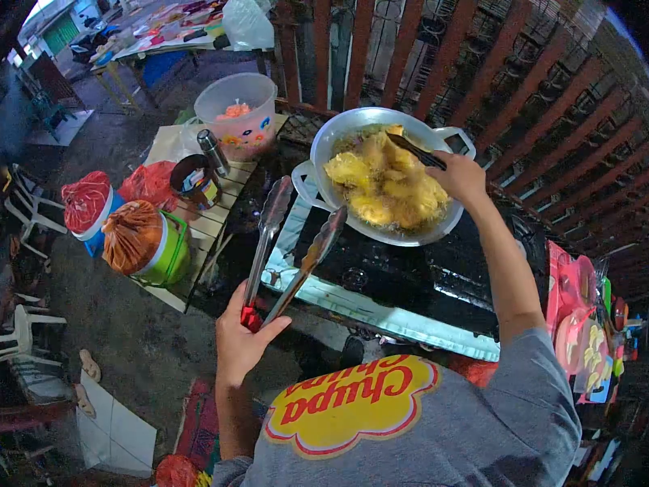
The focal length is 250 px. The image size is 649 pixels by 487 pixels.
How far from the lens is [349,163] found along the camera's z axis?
0.496 metres

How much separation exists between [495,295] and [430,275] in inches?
8.37

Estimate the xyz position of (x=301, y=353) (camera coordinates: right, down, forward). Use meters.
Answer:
(-0.111, 0.552, 1.166)

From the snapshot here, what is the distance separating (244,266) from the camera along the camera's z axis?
1.265 metres

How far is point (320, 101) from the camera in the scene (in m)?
1.176

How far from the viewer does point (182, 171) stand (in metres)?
0.813

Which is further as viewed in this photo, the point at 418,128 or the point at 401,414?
the point at 418,128

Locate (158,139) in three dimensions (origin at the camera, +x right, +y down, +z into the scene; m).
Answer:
(-0.787, -0.508, 0.925)

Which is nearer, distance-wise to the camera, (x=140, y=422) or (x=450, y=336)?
(x=450, y=336)

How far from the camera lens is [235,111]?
2.876 feet

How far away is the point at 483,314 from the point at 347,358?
82.9cm

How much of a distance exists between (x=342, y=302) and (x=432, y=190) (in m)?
0.328

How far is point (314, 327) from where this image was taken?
1.217 metres

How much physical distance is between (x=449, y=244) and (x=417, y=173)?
0.171 metres

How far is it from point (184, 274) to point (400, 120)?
82.1cm

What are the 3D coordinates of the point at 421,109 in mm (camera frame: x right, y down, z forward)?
(512, -703, 1099)

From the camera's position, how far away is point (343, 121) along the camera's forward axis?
0.495 m

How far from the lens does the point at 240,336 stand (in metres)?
0.279

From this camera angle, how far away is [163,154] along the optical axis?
0.913 metres

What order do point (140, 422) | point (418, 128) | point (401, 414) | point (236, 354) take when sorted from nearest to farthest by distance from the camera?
point (401, 414) → point (236, 354) → point (418, 128) → point (140, 422)

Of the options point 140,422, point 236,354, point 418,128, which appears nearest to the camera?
point 236,354

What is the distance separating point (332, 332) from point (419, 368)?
1027mm
